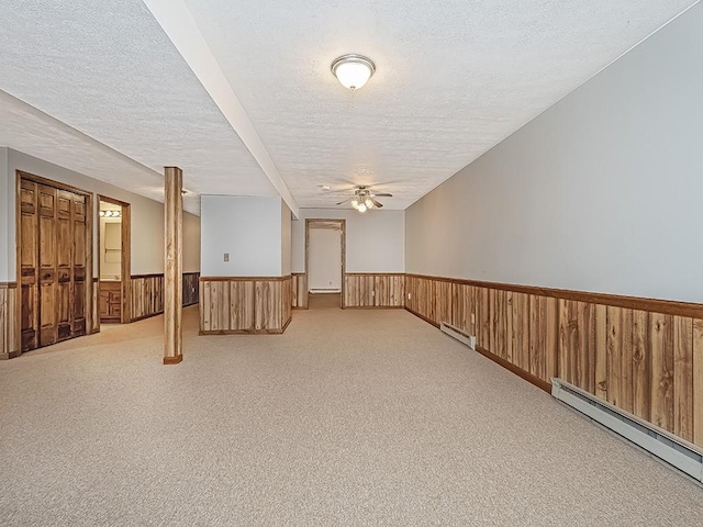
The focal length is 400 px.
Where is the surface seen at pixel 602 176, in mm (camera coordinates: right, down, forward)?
(1710, -595, 2744)

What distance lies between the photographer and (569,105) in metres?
3.10

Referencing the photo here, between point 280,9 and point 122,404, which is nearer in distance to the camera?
point 280,9

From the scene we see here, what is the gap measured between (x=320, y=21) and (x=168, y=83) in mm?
974

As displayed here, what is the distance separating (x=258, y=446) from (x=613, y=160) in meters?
2.86

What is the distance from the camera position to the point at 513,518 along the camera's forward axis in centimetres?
166

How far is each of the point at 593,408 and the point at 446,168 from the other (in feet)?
11.7

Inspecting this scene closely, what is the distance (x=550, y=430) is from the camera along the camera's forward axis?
8.32 feet

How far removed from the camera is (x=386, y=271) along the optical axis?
368 inches

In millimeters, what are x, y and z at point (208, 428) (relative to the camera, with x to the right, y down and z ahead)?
(-918, 1059, 2580)

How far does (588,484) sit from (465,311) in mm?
3480

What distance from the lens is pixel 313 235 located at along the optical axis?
1342cm

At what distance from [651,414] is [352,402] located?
1.88m

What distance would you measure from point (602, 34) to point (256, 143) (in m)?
2.89

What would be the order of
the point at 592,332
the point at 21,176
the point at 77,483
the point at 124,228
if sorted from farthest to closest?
the point at 124,228 → the point at 21,176 → the point at 592,332 → the point at 77,483

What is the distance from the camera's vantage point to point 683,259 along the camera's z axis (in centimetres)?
212

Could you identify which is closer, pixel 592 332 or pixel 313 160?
pixel 592 332

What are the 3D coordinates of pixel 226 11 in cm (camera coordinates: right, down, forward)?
(-65, -132, 210)

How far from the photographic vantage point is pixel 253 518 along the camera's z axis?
1665mm

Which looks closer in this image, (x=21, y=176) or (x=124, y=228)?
(x=21, y=176)

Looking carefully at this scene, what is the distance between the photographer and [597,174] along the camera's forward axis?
2.80 metres

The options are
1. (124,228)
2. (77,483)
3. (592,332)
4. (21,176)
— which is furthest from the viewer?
(124,228)

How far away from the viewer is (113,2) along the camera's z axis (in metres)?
1.66
